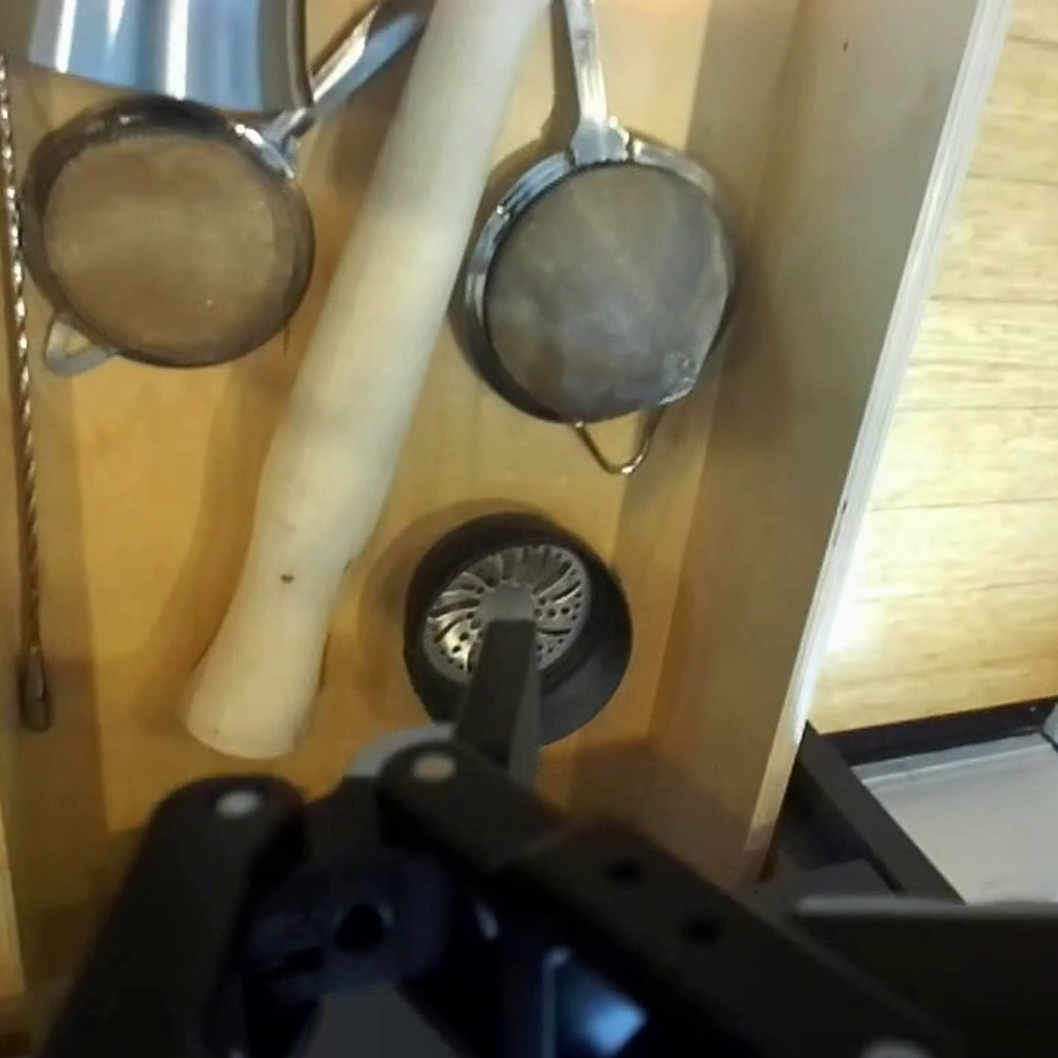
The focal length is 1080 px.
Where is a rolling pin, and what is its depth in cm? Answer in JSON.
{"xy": [341, 431], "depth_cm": 31.8}
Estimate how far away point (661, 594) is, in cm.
45.3
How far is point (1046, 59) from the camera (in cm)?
107.6
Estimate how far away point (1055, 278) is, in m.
1.245
